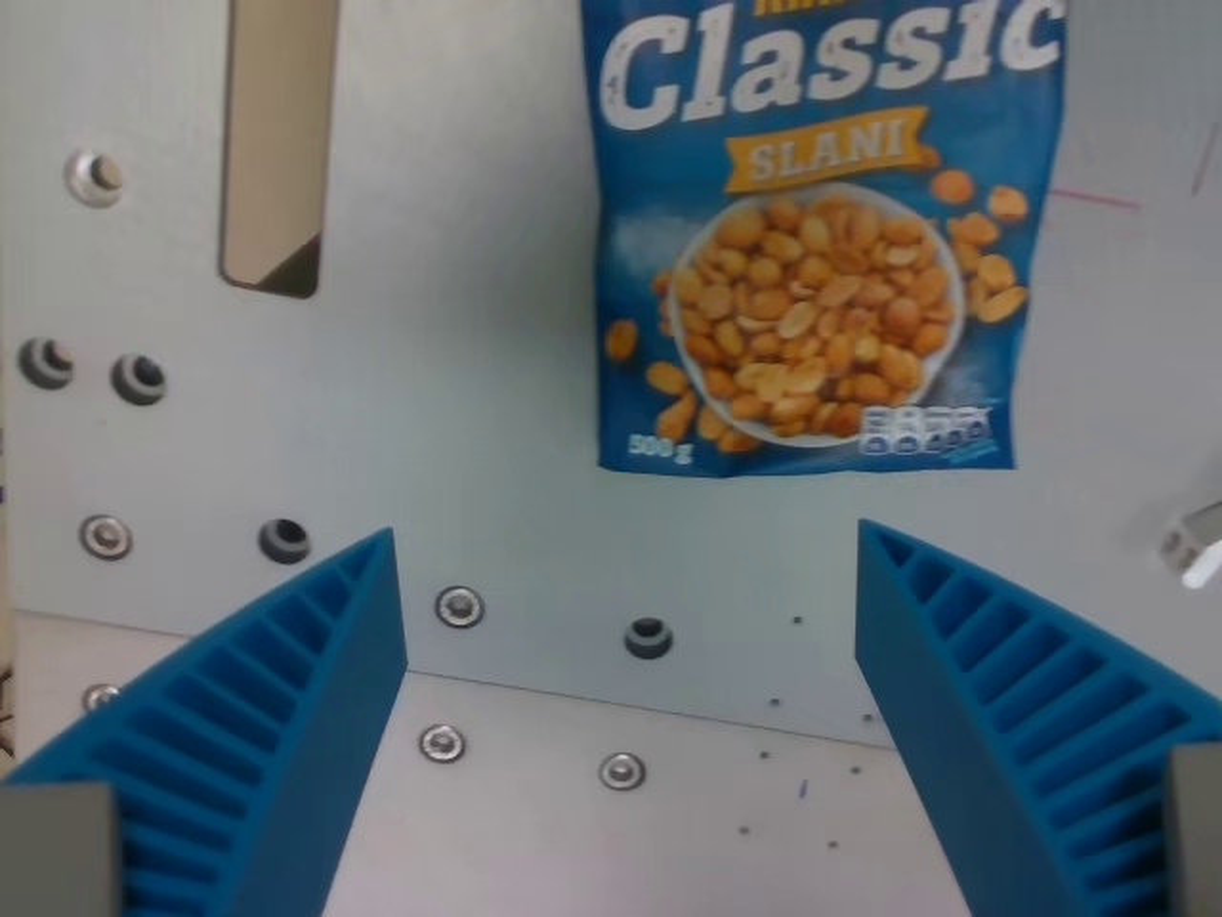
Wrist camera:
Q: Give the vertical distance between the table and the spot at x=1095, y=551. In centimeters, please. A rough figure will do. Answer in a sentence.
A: Its height is 0 cm.
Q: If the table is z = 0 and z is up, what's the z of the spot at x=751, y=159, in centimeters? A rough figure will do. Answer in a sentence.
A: Its height is 3 cm.
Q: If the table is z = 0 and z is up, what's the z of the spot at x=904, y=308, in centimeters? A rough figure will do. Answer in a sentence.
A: Its height is 3 cm.
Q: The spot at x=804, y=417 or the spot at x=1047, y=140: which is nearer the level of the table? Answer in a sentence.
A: The spot at x=804, y=417 is lower.
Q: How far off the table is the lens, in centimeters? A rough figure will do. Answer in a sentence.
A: It's 37 cm up.
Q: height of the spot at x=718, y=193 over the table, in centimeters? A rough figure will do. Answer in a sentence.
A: It's 3 cm up.
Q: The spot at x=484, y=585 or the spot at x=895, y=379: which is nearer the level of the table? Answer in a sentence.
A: It's the spot at x=484, y=585.
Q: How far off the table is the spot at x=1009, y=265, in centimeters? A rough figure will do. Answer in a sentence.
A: It's 4 cm up.
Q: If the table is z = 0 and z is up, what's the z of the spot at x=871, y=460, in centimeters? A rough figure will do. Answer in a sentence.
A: Its height is 3 cm.
